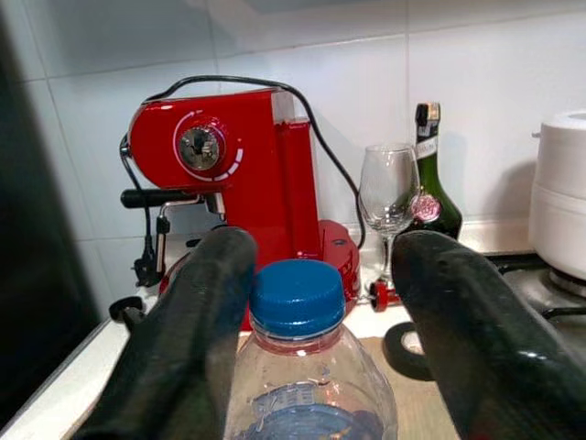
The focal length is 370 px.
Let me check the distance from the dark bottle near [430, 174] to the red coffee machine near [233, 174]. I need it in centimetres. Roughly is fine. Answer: 26 centimetres
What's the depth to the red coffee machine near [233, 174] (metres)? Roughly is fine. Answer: 0.39 metres
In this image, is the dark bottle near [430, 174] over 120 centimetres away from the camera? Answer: No
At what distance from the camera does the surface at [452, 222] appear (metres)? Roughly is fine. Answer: 0.49 metres
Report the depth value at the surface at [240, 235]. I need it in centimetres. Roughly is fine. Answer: 9 centimetres
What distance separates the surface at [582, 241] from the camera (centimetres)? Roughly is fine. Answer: 36 centimetres
